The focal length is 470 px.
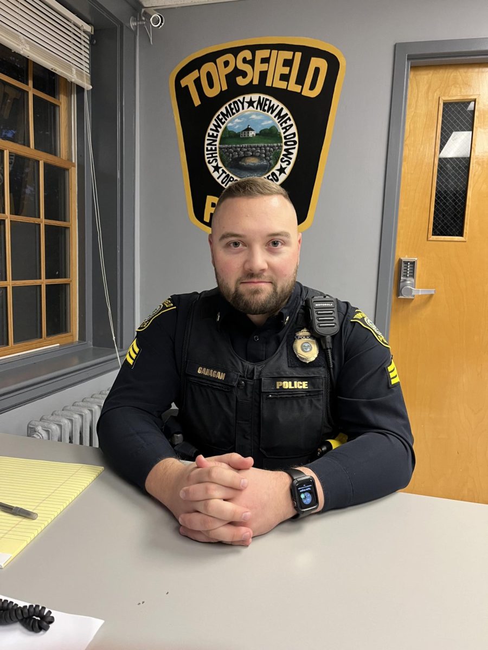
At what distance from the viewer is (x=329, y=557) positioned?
69 cm

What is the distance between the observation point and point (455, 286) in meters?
2.28

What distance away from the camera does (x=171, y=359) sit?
4.03ft

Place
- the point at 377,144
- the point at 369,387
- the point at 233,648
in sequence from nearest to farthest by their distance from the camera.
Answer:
the point at 233,648
the point at 369,387
the point at 377,144

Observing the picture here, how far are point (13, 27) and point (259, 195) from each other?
1.47 meters

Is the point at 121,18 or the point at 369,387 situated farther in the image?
the point at 121,18

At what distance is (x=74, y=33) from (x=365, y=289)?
1.84 m

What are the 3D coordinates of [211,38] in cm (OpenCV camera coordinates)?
(-16, -145, 235)

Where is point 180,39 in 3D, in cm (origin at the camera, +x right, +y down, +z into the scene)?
(-33, -147, 240)

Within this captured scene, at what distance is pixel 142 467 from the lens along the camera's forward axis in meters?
0.91

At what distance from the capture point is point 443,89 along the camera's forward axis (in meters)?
2.20

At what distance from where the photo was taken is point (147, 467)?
902 millimetres

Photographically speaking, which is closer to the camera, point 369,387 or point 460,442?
point 369,387

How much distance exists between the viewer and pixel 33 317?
2.20 metres

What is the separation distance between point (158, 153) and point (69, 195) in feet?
1.70

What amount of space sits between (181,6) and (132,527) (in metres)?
2.53

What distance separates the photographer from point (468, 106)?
2.20 metres

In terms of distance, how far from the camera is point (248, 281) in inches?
44.3

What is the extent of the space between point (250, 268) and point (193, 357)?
281 millimetres

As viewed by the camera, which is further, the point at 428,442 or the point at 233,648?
the point at 428,442

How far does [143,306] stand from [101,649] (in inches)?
85.7

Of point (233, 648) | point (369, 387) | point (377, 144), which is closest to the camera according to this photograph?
point (233, 648)

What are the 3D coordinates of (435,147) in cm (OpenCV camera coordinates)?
(92, -86, 224)
